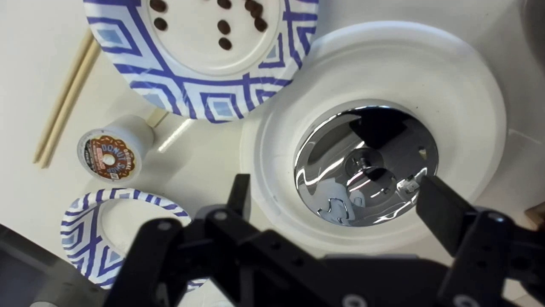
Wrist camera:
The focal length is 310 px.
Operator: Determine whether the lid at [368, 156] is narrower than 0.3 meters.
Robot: yes
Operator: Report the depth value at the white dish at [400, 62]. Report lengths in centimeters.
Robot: 24.5 centimeters
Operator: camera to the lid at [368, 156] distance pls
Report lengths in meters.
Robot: 0.276 meters
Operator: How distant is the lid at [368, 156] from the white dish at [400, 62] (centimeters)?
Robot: 8.1 centimeters
